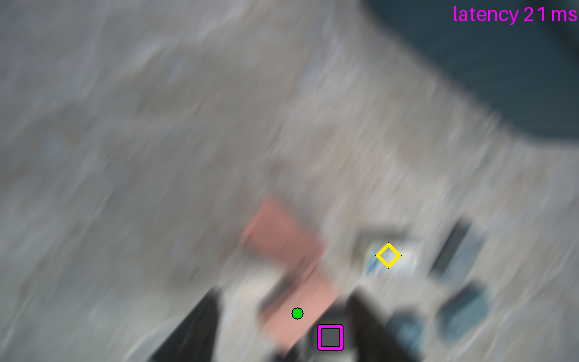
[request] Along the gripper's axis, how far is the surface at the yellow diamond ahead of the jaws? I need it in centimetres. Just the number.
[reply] 3
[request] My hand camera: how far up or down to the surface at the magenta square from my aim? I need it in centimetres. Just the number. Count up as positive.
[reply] -5
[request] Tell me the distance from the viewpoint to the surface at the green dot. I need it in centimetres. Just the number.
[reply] 12
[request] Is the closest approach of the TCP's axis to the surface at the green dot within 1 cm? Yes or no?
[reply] No
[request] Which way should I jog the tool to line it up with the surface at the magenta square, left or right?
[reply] right
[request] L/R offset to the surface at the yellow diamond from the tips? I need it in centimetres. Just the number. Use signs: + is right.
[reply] +6
